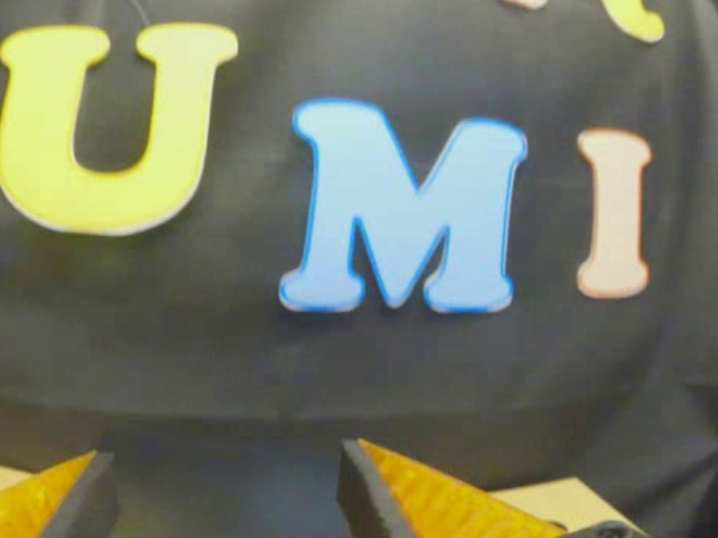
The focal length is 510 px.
Q1. Let me know the depth of pixel (154, 307). Measure in centimeters.
A1. 59.0 cm.

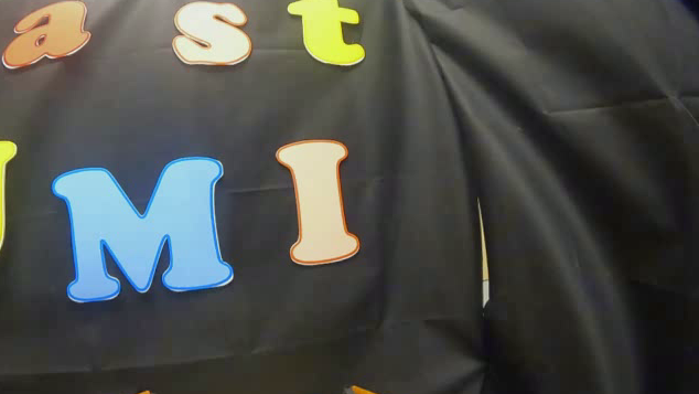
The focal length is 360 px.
Q2. Let me know the depth of pixel (331, 247). Measure in centimeters.
A2. 75.4 cm.

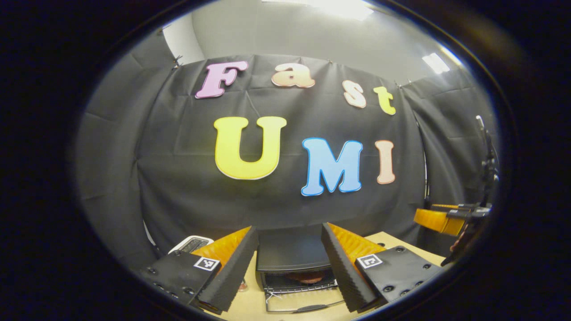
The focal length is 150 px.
Q3. Let me know the depth of the electric oven at (292, 251). Measure in centimeters.
A3. 37.5 cm.

